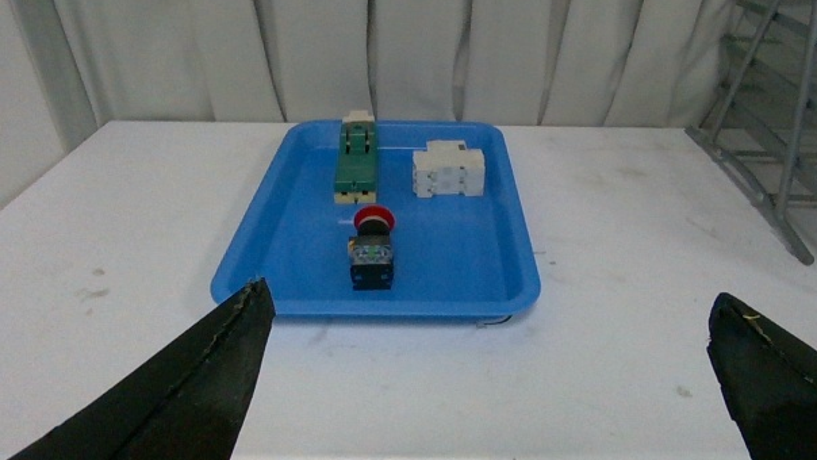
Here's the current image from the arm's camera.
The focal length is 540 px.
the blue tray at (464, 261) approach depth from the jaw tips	0.314 meters
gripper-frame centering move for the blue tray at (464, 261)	0.021 meters to the right; 0.249 meters down
